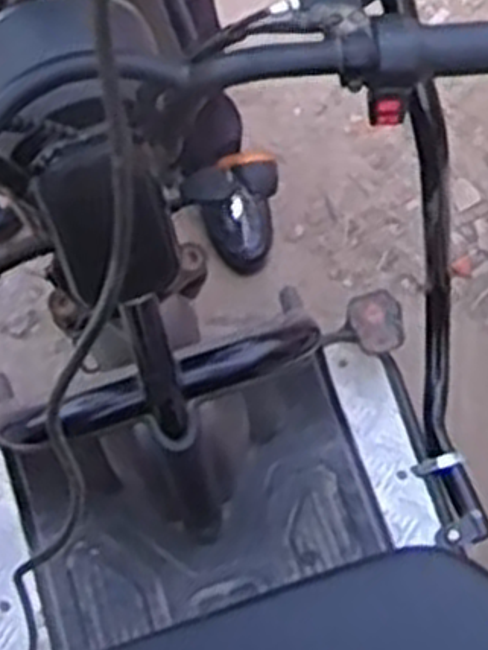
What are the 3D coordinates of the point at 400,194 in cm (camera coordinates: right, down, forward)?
(23.9, -19.9, 171.2)

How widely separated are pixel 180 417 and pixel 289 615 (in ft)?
0.731

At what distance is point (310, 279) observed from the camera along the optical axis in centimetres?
171.6

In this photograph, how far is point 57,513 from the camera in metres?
1.387

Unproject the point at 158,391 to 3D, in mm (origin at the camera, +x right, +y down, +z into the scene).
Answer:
(-79, 62, 1053)

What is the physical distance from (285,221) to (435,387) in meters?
0.437

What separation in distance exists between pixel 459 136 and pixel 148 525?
792mm

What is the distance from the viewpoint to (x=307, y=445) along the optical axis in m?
1.399

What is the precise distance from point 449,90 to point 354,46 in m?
1.095

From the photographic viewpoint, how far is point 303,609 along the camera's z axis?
928 millimetres

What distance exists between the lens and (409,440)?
1.416 meters

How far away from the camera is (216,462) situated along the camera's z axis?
1.182 metres

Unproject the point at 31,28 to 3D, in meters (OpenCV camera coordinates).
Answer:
(-0.158, -0.221, 0.840)

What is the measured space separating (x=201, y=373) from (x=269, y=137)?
81.4cm

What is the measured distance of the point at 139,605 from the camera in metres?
1.373

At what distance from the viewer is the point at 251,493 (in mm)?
1390

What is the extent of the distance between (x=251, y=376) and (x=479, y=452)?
0.650 meters

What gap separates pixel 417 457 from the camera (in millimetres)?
1408
